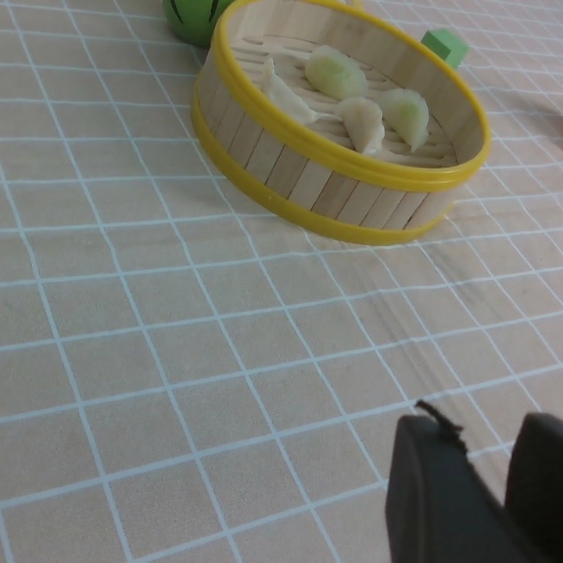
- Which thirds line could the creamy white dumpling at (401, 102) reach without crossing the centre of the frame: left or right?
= right
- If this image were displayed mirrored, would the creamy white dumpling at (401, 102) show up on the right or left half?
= left
